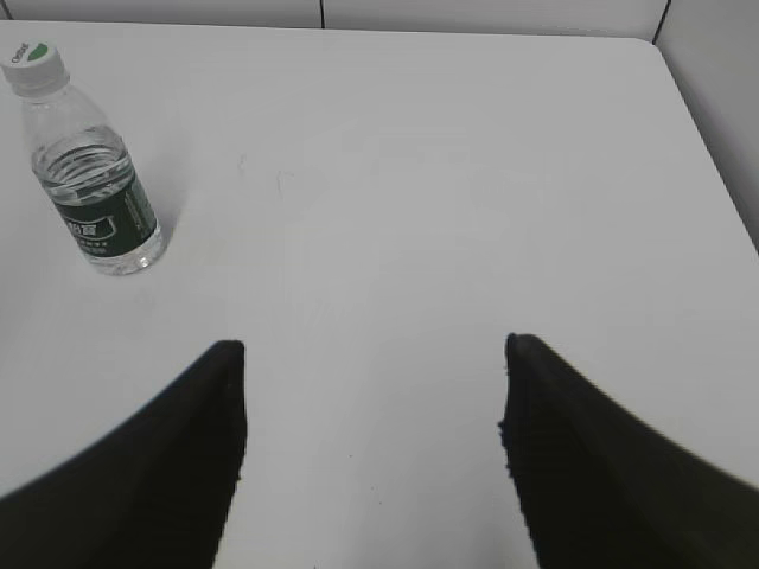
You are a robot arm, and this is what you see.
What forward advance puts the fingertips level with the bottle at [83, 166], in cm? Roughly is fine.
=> 27 centimetres
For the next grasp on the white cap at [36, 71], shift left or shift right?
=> Left
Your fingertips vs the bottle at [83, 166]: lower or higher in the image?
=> Lower
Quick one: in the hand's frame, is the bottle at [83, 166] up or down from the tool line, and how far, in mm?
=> Down: 25 millimetres
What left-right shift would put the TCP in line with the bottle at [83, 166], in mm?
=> Left: 182 millimetres
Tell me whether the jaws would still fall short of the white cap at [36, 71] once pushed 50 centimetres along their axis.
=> No
